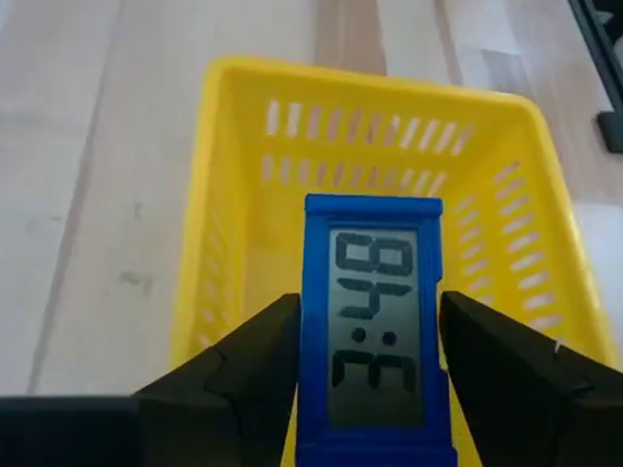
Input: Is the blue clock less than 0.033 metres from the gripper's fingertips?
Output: yes
